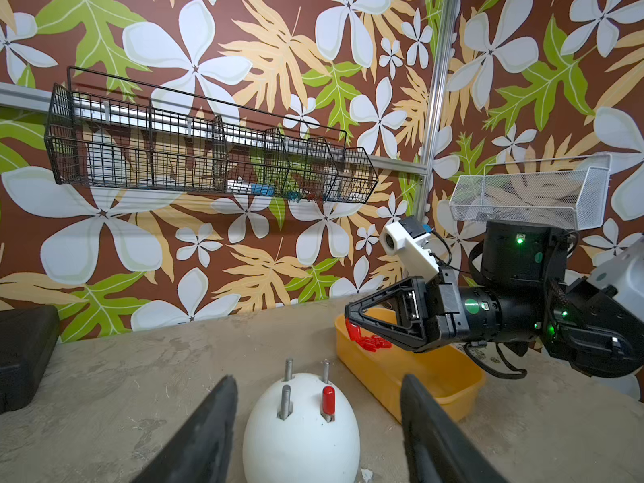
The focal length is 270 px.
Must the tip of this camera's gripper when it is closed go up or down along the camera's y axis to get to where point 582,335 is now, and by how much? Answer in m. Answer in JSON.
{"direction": "down", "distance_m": 0.032}

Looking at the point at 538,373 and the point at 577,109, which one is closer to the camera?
the point at 538,373

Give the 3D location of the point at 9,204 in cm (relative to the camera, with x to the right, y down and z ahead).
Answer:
(-51.3, -5.7, 44.0)

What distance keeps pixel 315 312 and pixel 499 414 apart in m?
0.410

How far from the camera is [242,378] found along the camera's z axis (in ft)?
1.466

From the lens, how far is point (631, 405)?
1.586ft

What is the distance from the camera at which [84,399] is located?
375 millimetres

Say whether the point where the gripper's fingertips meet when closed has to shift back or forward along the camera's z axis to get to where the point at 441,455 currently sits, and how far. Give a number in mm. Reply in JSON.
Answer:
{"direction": "back", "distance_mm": 30}

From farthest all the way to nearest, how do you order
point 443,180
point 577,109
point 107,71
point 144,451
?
point 443,180, point 577,109, point 107,71, point 144,451

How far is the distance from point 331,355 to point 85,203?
1.737 ft

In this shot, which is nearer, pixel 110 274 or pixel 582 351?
pixel 582 351

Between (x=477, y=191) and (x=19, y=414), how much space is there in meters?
0.971

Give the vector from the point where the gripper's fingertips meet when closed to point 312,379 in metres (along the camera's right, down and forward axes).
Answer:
(-0.009, 0.086, 0.190)

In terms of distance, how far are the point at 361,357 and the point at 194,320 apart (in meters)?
0.413

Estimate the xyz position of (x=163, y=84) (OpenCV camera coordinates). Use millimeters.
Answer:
(-303, -281, 511)

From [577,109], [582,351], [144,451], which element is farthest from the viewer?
[577,109]

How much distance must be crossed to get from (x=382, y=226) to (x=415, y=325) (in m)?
0.653

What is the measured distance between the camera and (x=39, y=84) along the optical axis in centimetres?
42.6

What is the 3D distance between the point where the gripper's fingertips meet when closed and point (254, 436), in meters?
0.203

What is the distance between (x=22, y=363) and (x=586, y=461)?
74.5 centimetres

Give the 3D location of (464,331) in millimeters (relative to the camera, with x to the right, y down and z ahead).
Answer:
(129, 76, 247)

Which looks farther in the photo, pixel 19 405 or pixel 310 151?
pixel 310 151

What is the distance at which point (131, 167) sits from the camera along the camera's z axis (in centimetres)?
49.9

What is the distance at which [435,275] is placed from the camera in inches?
11.30

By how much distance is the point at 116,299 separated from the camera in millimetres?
548

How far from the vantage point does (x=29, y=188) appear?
1.471 feet

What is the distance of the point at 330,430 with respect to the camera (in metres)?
0.245
